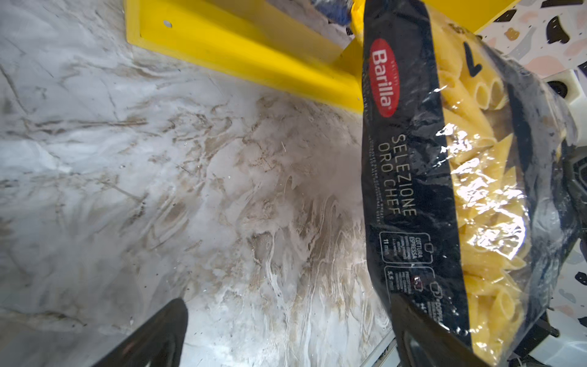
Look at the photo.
- Distance of the spot at <422, 190> from the lens? [cm]
- 12.1 centimetres
- Distance of the spot at <58, 36> from the lens? [cm]
- 19.9 centimetres
- Distance of the spot at <271, 298> from the lens? [cm]
- 23.5 centimetres
- Distance of the spot at <459, 260> from the lens? [cm]
- 11.8 centimetres
- Distance of the spot at <49, 106> from the lens? [cm]
- 17.7 centimetres
- Distance of the spot at <321, 104> from the lens? [cm]
- 43.4 centimetres
